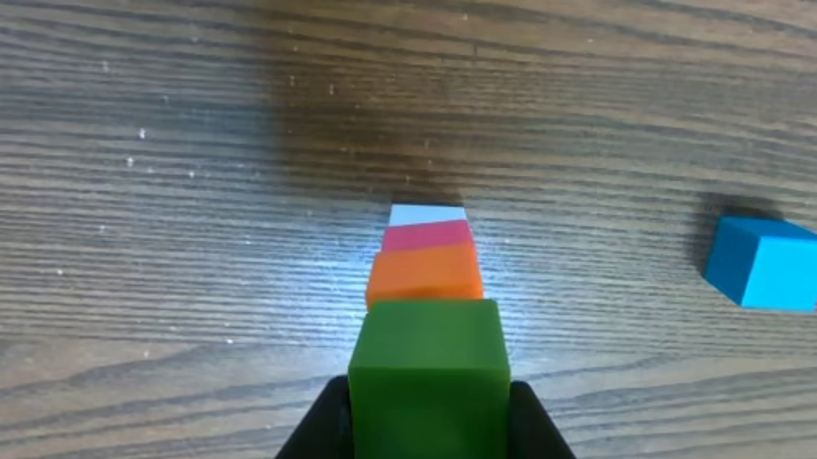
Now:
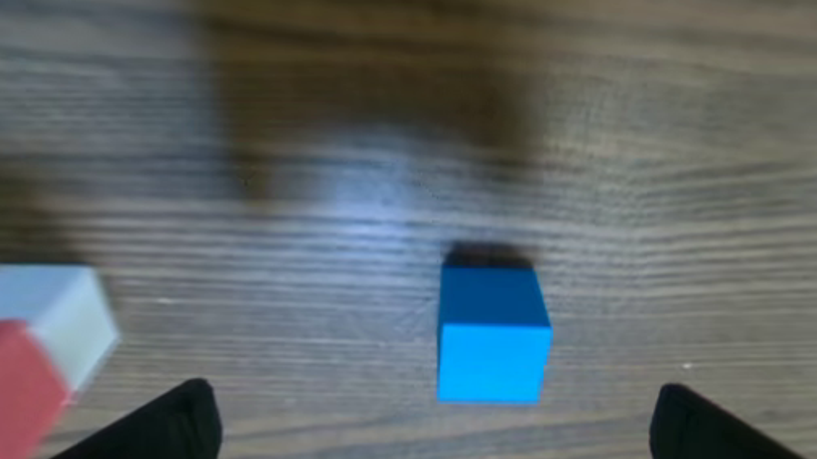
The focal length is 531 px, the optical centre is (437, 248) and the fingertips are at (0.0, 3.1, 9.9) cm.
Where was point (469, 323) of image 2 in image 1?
[780, 237]
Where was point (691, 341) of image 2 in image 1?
out of view
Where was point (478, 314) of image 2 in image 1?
[781, 234]
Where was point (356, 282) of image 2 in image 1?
[656, 229]
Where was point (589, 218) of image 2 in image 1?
out of view
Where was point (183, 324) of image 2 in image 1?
[516, 262]
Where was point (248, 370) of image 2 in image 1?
[552, 308]
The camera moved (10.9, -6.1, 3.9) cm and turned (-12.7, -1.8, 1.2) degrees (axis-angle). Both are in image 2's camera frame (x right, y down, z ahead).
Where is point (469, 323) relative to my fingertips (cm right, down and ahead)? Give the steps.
In image 1: (780, 237)
Lens distortion: small
With the camera's turn undone = (780, 237) rotated by (12.7, 1.8, -1.2) degrees = (814, 107)
Parallax in x = 814 - 469 = 345 px
Pixels from centre = 814 - 437 = 377 px
Depth = (focal length × move right - pixels from centre × move ahead) / parallax = (531 × 10.9 - 377 × 3.9) / 345 = (5787.9 - 1470.3) / 345 = 4317.6 / 345 = 12.5 cm
Right of the camera = (x - centre x) × depth / focal length = (469 - 437) × 12.5 / 531 = 0.8 cm
Down from the camera = (y - centre y) × depth / focal length = (323 - 248) × 12.5 / 531 = 1.8 cm
From the fingertips = (right, down, depth) - fingertips = (0.8, 1.8, 12.5) - (0.0, 3.1, 9.9) = (0.8, -1.3, 2.6) cm
Is that point where the fingertips would close? no
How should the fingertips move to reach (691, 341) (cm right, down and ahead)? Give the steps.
In image 1: out of view, so can't triangulate
Depth ≈ 16.1 cm
Right of the camera = (x - centre x) × depth / focal length = (691 - 437) × 16.1 / 531 = 7.7 cm
Down from the camera = (y - centre y) × depth / focal length = (341 - 248) × 16.1 / 531 = 2.8 cm
From the fingertips = (right, down, depth) - fingertips = (7.7, 2.8, 16.1) - (0.0, 3.1, 9.9) = (7.7, -0.3, 6.2) cm
Is that point where the fingertips would close? no
